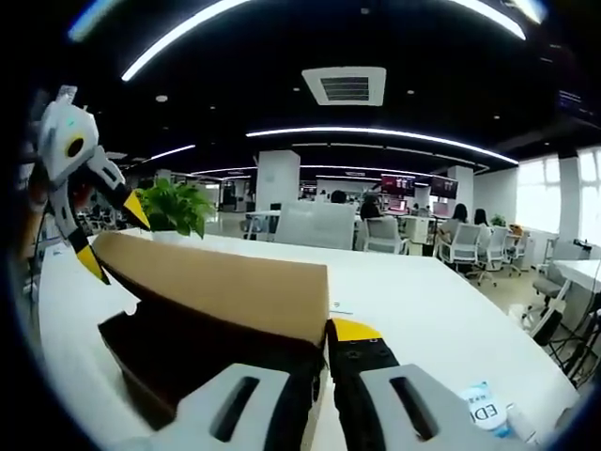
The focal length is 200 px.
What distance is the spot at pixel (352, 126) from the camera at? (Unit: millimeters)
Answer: 3316
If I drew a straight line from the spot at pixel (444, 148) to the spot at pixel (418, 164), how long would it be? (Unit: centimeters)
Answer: 100.6
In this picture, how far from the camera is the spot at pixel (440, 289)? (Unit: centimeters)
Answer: 52.3
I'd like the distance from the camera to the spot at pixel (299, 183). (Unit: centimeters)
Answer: 488.7
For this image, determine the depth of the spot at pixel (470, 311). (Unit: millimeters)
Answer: 372
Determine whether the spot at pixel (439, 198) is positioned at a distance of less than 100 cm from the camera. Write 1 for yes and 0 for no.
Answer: 0
